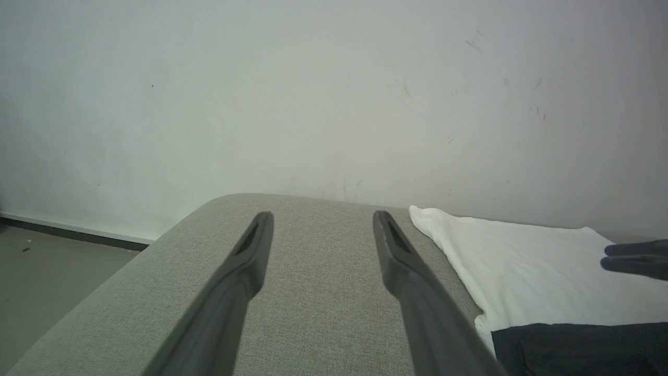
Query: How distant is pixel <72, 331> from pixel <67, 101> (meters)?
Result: 0.794
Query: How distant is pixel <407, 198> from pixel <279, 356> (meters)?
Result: 0.503
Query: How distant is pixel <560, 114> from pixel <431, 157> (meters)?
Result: 0.272
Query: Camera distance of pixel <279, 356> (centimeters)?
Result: 24.1
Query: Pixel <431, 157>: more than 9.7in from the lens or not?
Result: Yes.
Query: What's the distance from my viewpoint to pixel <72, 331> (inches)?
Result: 10.4
